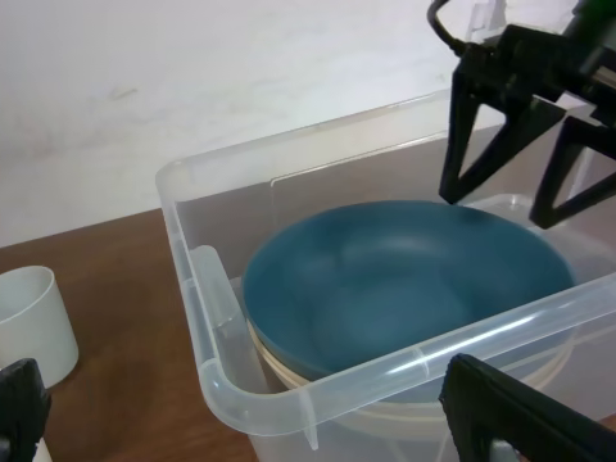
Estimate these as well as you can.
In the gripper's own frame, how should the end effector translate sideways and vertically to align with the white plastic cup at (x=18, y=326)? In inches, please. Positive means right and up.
(-7, -5)
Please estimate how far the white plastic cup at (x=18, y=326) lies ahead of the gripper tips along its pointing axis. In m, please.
0.17
